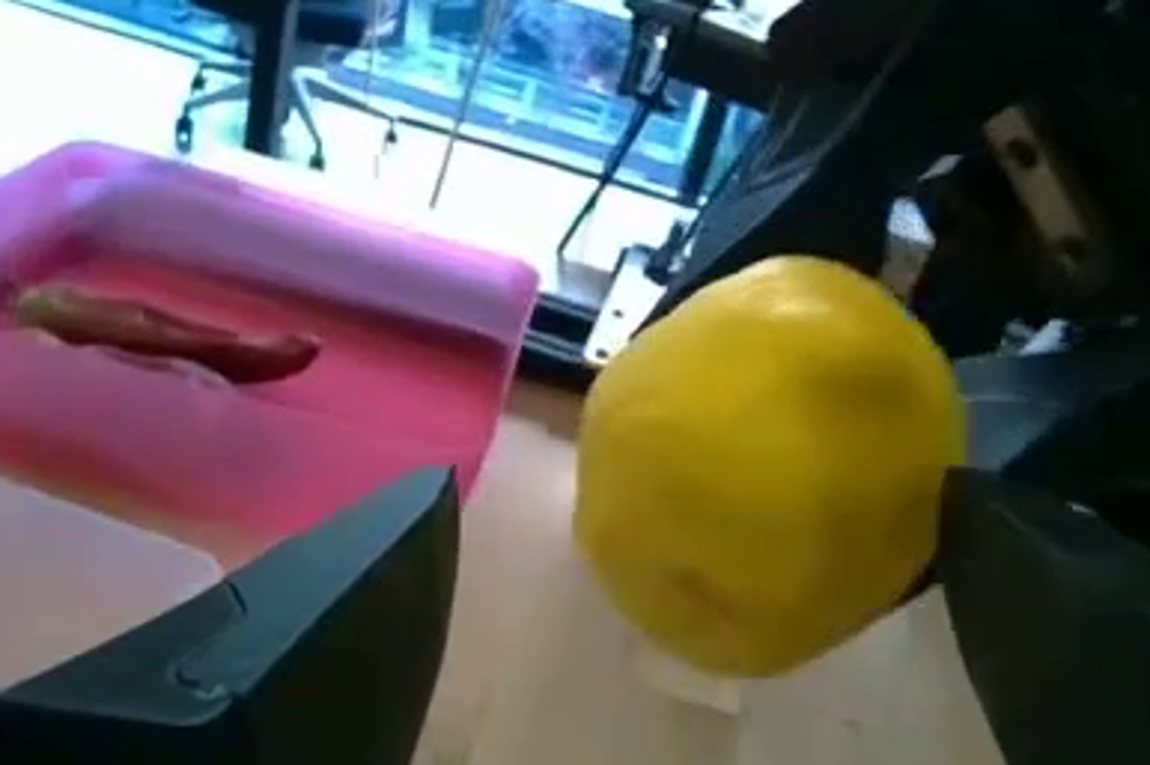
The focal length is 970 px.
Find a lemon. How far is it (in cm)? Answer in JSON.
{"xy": [776, 468], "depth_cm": 11.3}
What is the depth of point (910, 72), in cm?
15.0
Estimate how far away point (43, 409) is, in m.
0.364
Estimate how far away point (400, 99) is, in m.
3.081
